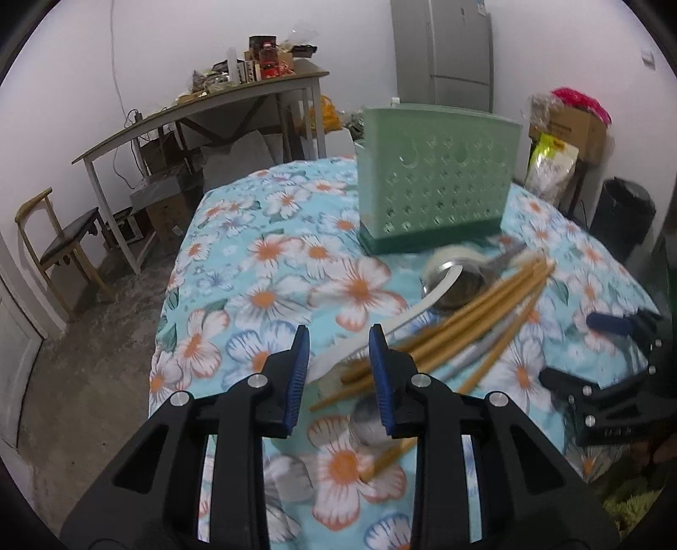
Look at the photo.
depth of the cluttered side table @ (205, 101)
Answer: 74 cm
depth of the point at (466, 180)
Answer: 23 cm
depth of the point at (366, 281)
Answer: 21 cm
depth of the point at (441, 230)
Answer: 26 cm
depth of the point at (125, 224)
Answer: 132 cm
depth of the point at (397, 81)
Answer: 186 cm
